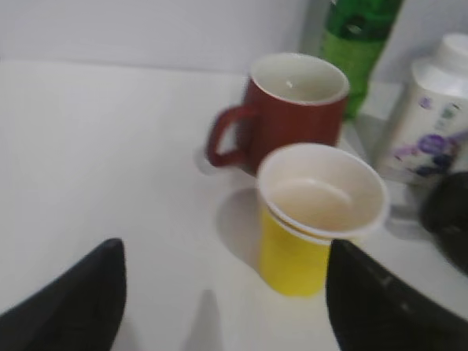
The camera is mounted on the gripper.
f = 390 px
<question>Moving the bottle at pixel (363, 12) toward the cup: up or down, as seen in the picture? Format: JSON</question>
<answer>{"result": "down"}</answer>
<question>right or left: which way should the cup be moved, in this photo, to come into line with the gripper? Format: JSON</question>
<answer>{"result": "left"}</answer>
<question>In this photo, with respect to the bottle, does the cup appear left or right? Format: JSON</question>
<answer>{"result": "left"}</answer>
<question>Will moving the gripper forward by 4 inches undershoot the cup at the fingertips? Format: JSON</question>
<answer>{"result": true}</answer>
